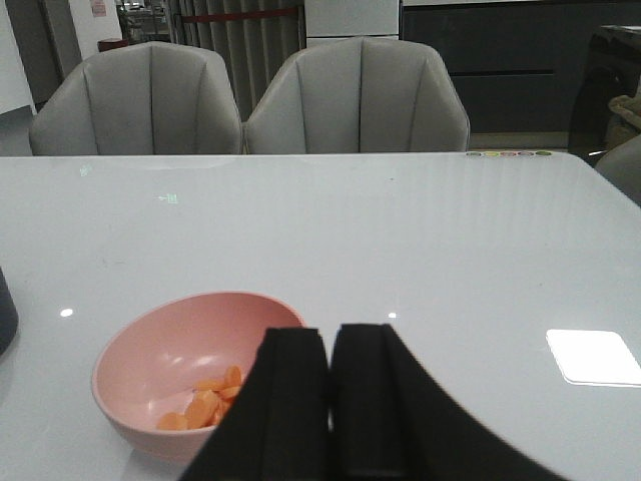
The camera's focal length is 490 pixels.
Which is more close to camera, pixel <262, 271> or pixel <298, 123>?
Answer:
Pixel <262, 271>.
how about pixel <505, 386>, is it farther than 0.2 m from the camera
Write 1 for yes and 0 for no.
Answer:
1
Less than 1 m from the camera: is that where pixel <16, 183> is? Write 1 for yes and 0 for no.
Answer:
1
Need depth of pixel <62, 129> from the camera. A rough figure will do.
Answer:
1.08 m.
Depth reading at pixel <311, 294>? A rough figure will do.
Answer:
0.48 m.
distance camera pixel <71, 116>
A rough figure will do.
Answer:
1.09 m.
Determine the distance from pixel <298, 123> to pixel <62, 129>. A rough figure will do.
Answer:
0.52 m.
